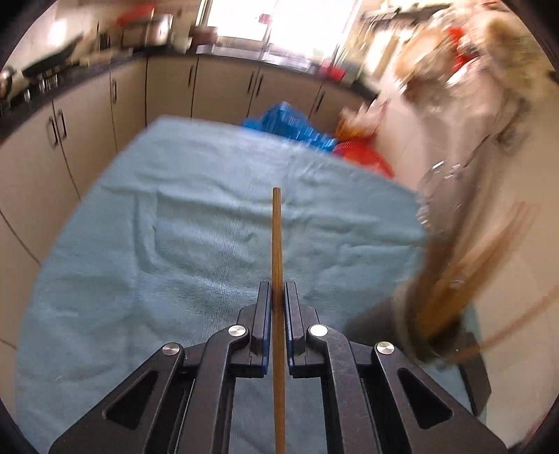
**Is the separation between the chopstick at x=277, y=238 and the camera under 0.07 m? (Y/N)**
N

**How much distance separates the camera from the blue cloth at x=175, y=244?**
about 0.207 m

